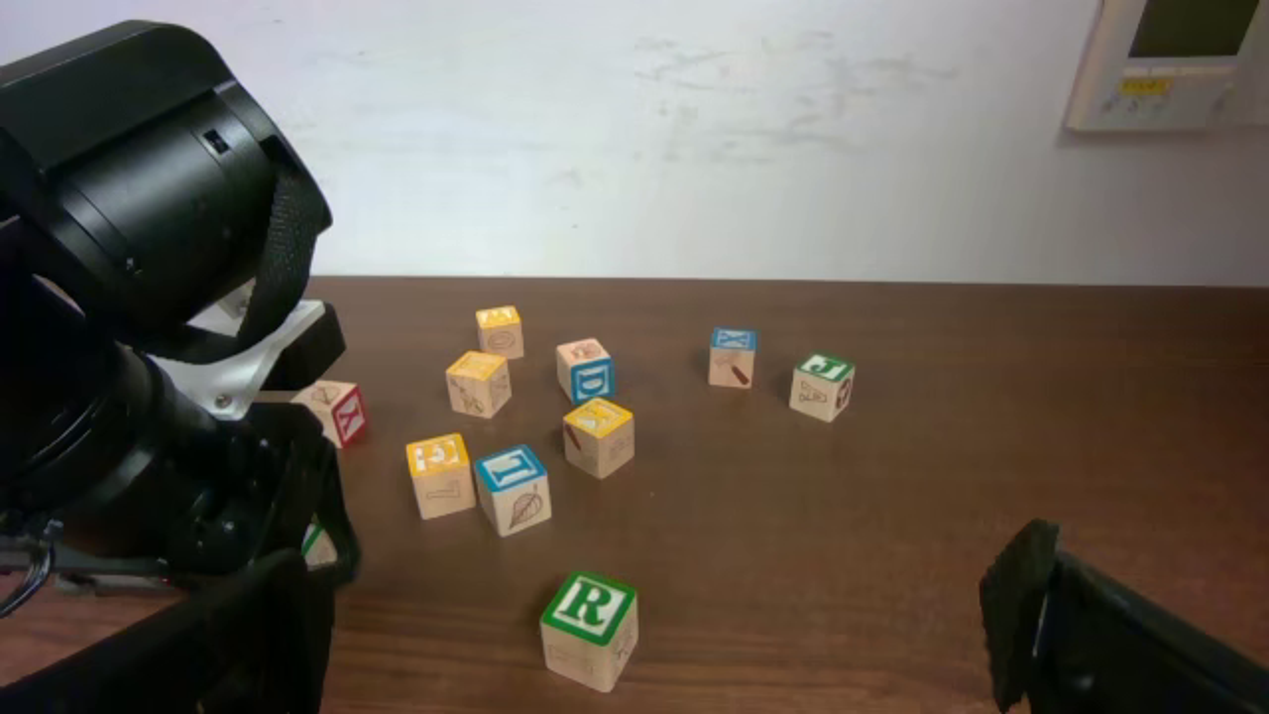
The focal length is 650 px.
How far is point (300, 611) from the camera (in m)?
0.09
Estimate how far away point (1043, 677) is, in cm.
8.2
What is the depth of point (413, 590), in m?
0.31
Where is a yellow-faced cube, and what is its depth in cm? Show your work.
Location: (597, 423)
Endpoints: (598, 399), (598, 476)
Apparent span = 476 - 399 = 77 px
Actual span: about 4.5 cm
Distance = focal length * actual span / apparent span = 650 * 4.5 / 77 = 38.0 cm
